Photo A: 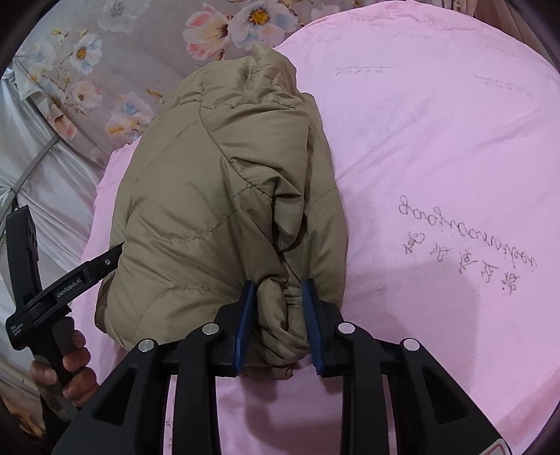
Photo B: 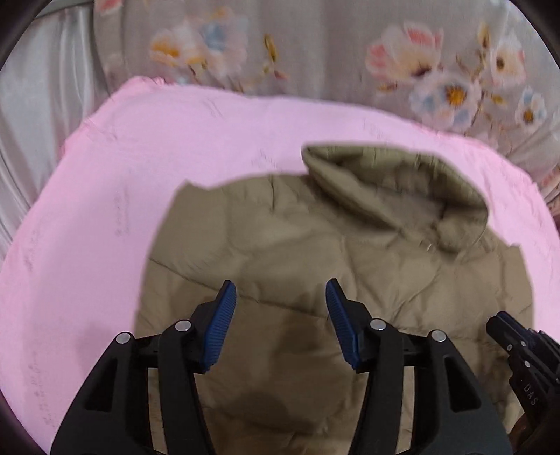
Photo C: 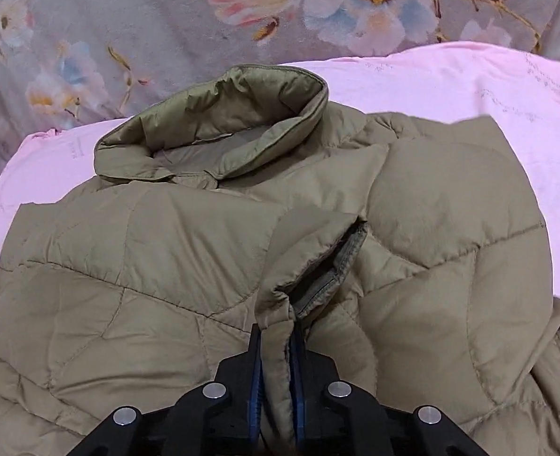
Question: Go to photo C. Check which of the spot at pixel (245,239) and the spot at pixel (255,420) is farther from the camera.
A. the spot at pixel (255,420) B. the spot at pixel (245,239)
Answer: B.

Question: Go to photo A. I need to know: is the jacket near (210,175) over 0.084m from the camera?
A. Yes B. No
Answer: A.

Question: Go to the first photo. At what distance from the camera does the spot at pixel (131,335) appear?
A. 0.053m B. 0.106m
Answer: B.

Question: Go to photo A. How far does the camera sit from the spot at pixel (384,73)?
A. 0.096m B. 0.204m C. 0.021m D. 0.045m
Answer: B.

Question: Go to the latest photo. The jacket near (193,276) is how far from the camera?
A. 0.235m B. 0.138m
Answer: B.

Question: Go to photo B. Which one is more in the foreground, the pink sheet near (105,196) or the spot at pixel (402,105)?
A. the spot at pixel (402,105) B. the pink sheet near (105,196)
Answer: B.

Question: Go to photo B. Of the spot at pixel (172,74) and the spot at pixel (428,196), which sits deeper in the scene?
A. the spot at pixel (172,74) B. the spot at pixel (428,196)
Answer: A.

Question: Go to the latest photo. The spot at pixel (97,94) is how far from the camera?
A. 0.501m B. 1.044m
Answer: A.

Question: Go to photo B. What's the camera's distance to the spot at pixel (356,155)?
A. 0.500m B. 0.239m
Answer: B.

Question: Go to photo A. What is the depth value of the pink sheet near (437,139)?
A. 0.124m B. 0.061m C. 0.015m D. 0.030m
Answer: A.

